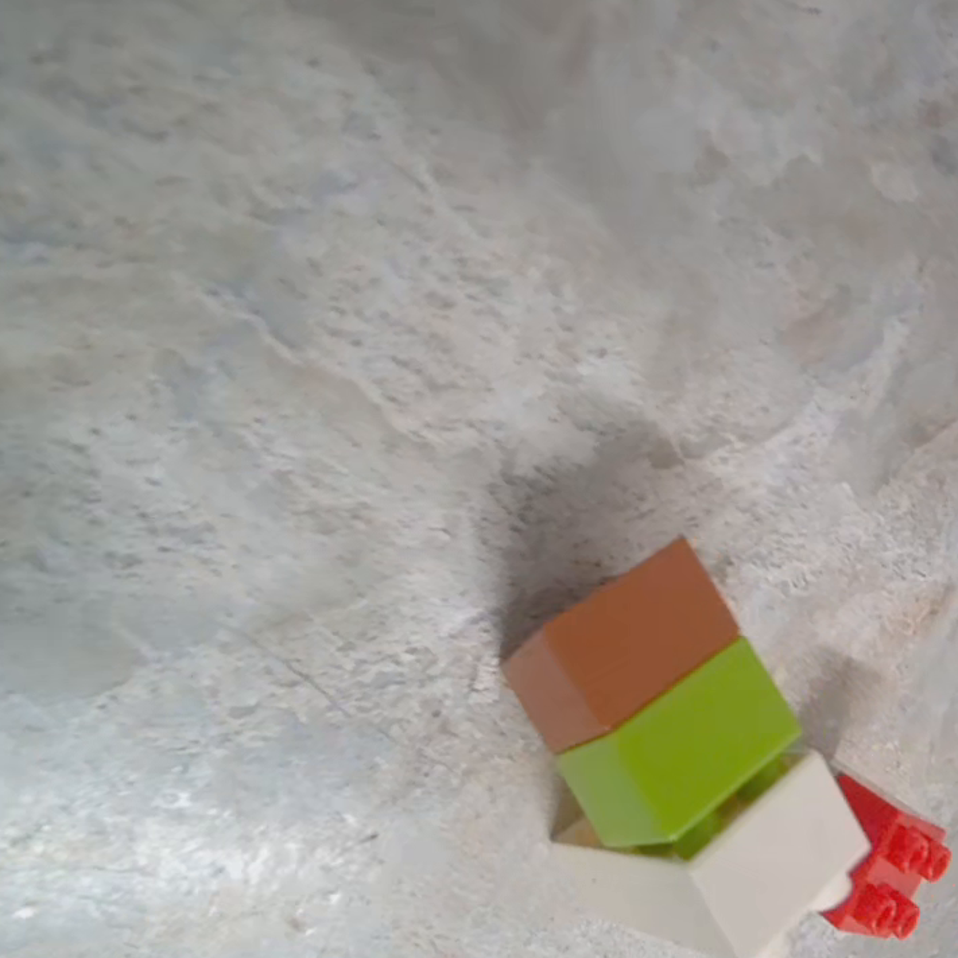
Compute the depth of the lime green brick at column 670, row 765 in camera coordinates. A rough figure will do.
That's 14 cm.

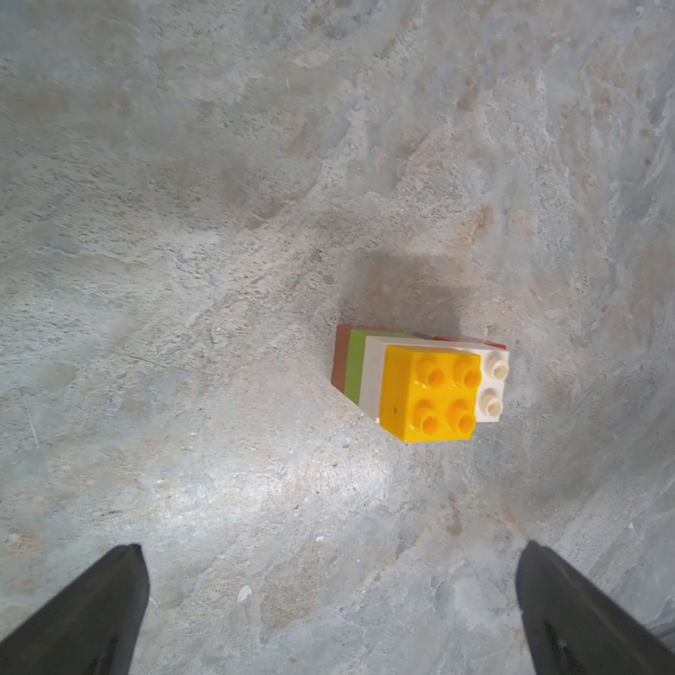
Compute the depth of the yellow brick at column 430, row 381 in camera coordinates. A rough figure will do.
That's 15 cm.

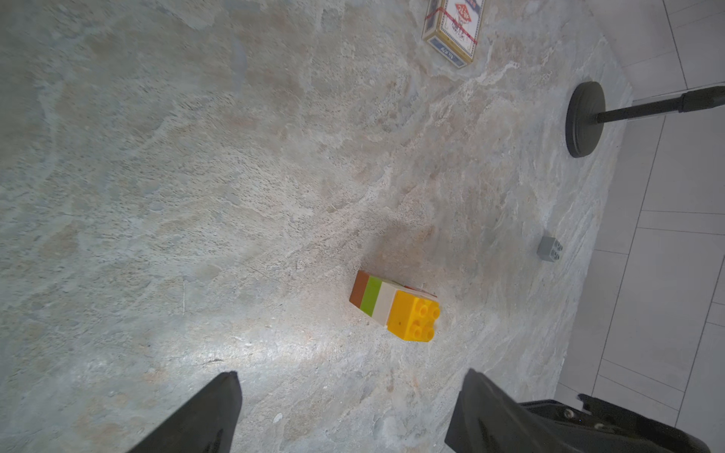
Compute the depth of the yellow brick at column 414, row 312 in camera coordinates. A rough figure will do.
That's 18 cm.

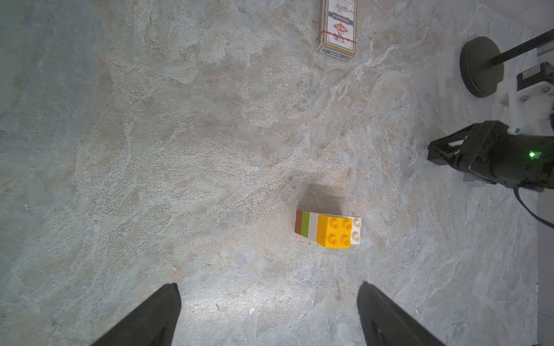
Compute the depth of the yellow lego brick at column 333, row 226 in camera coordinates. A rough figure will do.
That's 20 cm.

